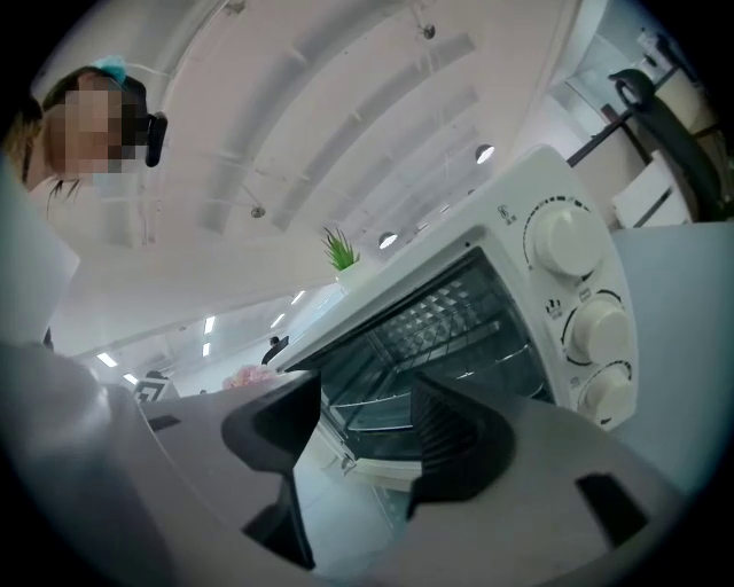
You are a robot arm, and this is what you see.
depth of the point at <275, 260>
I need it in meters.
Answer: It's about 3.299 m away.
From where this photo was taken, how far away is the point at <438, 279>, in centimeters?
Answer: Approximately 12.3 cm.
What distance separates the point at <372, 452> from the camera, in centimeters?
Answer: The point at <372, 452> sits about 23.3 cm away.
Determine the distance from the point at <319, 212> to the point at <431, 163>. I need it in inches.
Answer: Roughly 118.6 in.
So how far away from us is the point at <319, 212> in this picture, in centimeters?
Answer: 368.9 cm.
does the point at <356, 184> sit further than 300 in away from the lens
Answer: No
